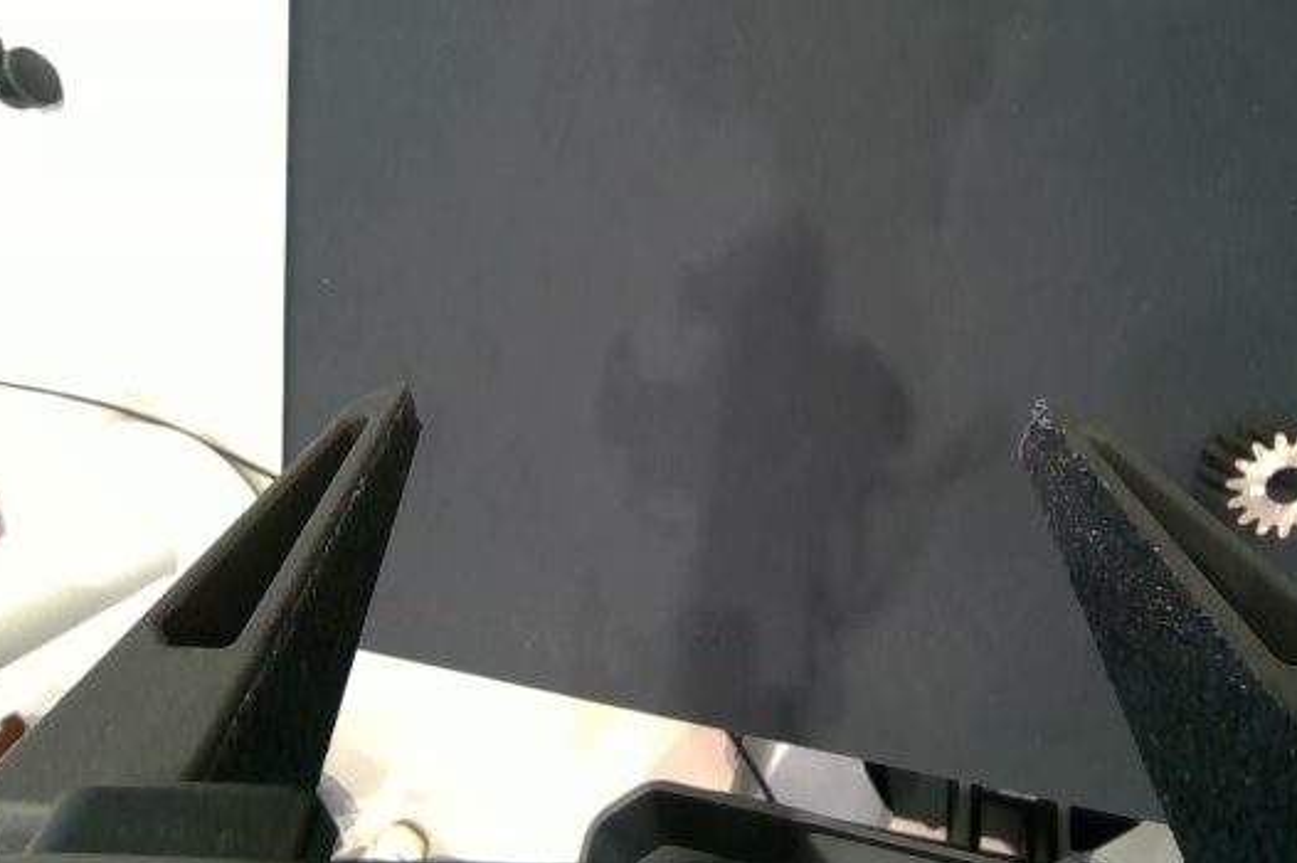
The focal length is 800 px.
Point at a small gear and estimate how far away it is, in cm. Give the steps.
Pixel: (1276, 472)
Edge pixels: (1276, 435), (1276, 531)
Size in pixels = 531 - 435 = 96 px
Physical size ≈ 3.8 cm
Distance = focal length × physical size / size in pixels = 800 × 3.8 / 96 = 31.7 cm
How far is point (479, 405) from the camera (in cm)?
37.5
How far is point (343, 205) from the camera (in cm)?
36.1
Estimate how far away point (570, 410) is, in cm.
36.9
